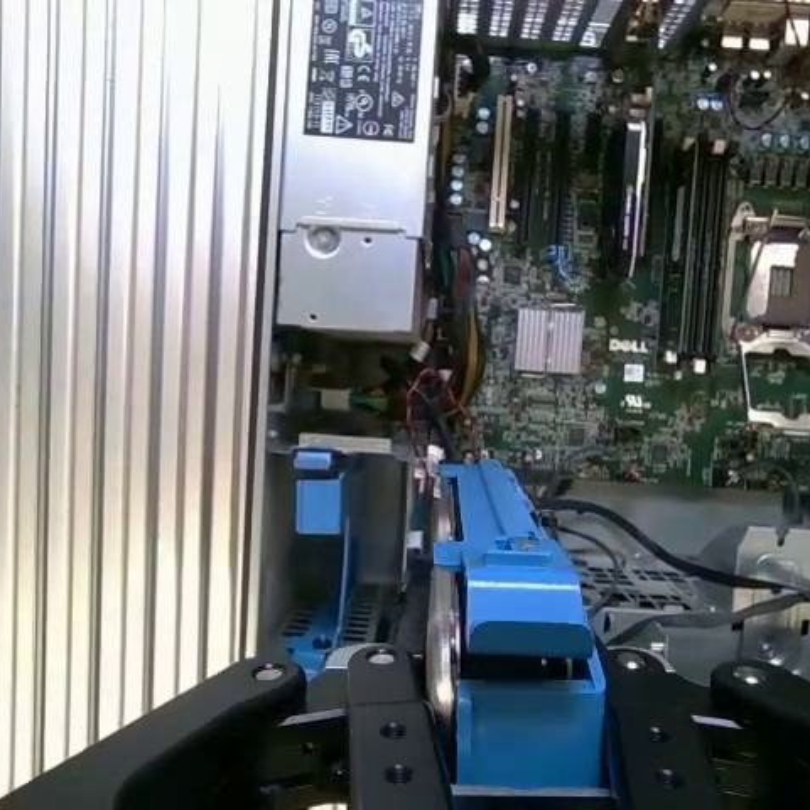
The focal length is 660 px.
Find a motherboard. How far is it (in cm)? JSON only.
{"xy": [682, 228], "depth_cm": 44.2}
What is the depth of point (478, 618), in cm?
9.6
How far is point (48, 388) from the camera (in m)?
0.48
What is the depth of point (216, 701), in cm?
9.0
